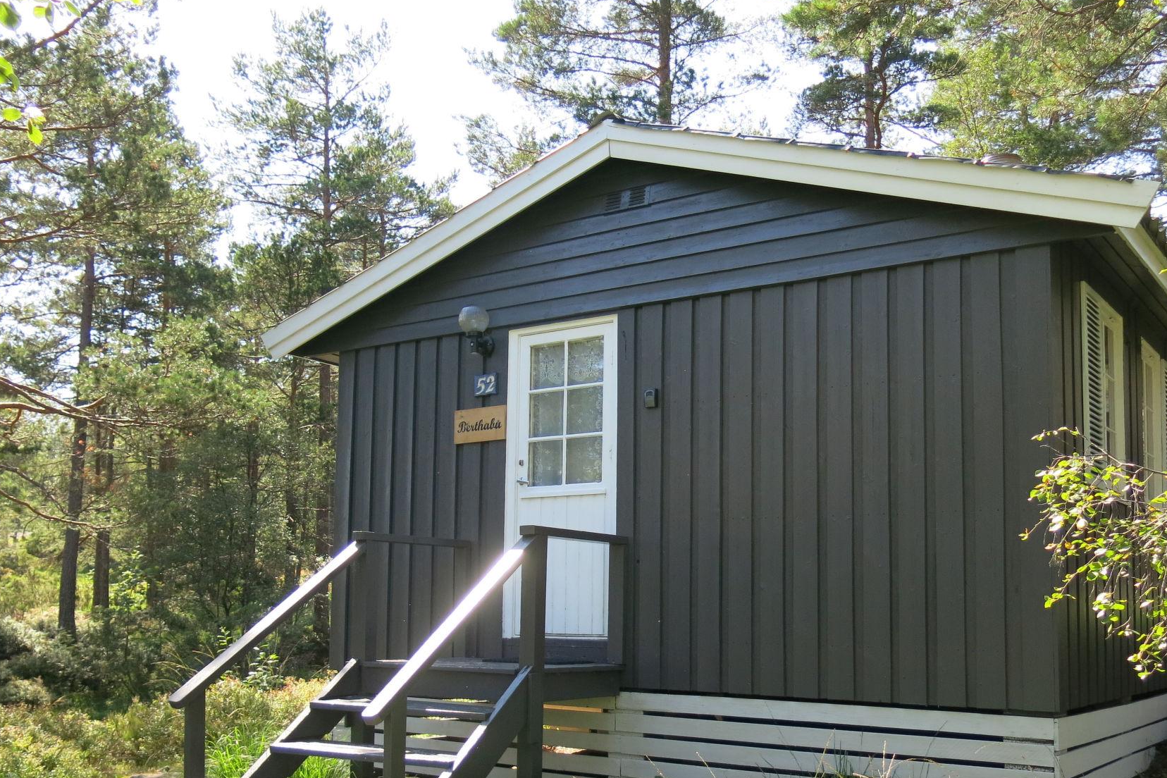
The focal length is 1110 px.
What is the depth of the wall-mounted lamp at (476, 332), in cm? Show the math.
Opposite edges: (472, 305), (482, 359)
True size ≈ 34.7 cm
Size in pixels = √((482 − 472)² + (359 − 305)²) = 55 px
Depth = focal length × true size / size in pixels = 1110 × 34.7 / 55 = 700.3 cm
